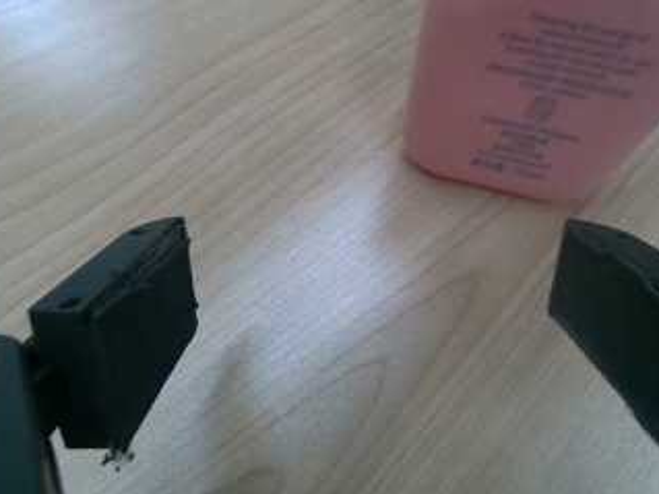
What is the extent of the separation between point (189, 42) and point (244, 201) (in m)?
0.085

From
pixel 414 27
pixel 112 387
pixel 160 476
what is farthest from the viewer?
pixel 414 27

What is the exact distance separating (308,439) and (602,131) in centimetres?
11.1

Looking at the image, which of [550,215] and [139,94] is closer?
[550,215]

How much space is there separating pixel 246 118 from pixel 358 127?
0.042 metres

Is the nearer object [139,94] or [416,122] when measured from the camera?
[416,122]

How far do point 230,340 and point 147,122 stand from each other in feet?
0.294

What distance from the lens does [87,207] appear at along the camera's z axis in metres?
0.148

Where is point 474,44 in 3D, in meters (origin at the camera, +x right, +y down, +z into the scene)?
(0.035, -0.048, 0.105)

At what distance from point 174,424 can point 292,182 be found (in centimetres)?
8.2

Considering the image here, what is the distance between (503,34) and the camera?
3.97 inches

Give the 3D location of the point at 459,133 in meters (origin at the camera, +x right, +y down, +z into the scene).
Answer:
(0.038, -0.033, 0.130)

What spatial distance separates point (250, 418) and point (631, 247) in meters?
0.096

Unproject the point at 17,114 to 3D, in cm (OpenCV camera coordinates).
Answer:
(-11.3, -4.8, 16.6)

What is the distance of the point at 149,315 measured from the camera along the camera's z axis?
79mm

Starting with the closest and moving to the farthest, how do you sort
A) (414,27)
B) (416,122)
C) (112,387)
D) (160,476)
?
1. (112,387)
2. (160,476)
3. (416,122)
4. (414,27)

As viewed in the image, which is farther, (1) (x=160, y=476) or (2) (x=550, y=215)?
(2) (x=550, y=215)

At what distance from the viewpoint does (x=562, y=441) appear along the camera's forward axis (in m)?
0.117

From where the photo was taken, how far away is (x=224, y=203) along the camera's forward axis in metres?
0.150

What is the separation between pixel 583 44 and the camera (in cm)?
9.7

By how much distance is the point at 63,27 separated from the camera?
190 mm

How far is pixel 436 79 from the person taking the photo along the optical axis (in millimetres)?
118

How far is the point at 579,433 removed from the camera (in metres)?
0.118
